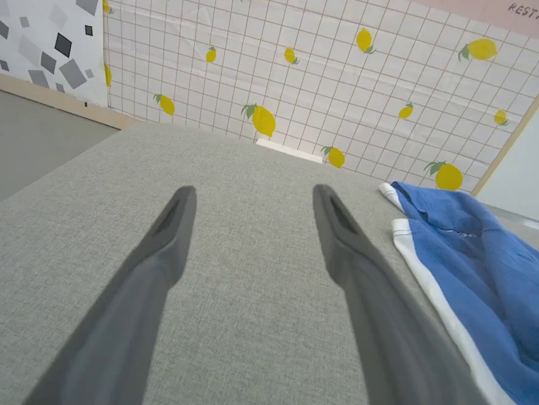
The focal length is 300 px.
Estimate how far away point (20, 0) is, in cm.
100.0
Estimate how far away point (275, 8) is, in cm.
81.3
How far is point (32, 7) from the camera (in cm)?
100.1
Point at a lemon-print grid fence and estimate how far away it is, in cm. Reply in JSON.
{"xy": [334, 98], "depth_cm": 88.4}
